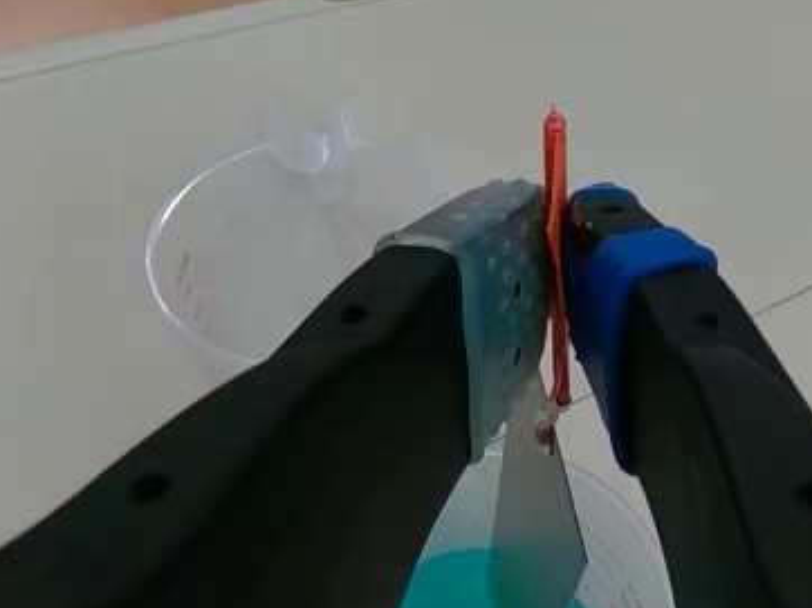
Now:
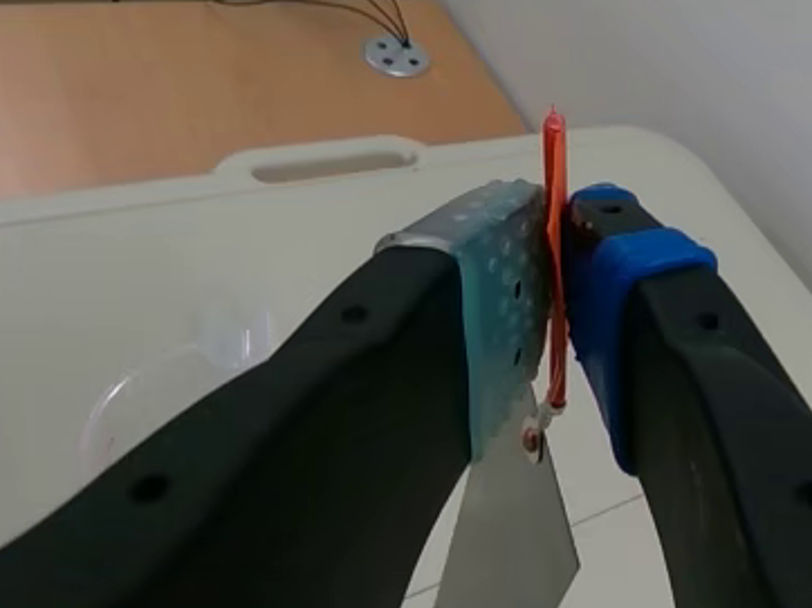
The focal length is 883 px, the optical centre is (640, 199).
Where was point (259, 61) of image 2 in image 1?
out of view
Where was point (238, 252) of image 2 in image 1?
[314, 75]
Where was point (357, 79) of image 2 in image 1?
out of view
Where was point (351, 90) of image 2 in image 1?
out of view
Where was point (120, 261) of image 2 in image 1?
[189, 93]
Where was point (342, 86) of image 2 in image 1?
out of view
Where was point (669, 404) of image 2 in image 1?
on the gripper
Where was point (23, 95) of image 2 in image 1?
out of view
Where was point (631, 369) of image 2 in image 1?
on the gripper
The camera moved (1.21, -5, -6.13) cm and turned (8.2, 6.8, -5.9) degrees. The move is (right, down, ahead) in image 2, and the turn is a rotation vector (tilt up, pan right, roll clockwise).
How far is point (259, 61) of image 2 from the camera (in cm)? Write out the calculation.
In image 1: out of view, so can't triangulate
Depth by eye ≈ 92.5 cm
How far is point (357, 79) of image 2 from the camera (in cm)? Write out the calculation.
In image 1: out of view, so can't triangulate
Depth by eye ≈ 96.2 cm
